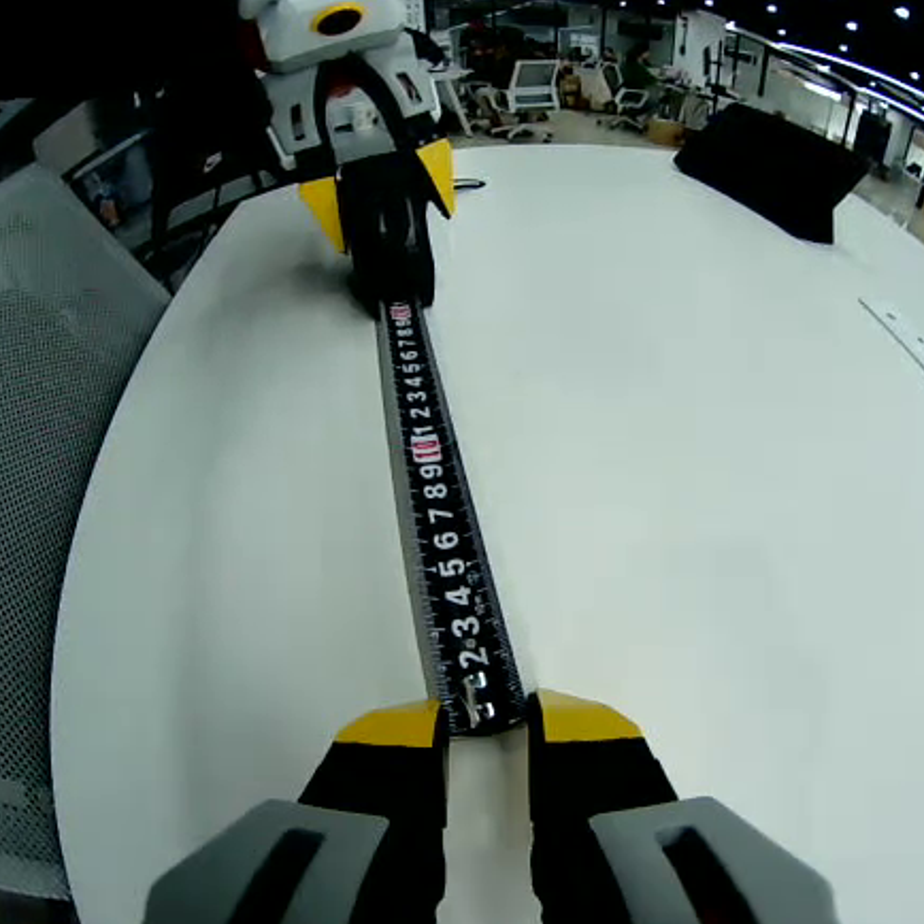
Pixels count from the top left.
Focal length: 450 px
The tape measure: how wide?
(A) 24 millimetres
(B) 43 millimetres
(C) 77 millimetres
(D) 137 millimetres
A
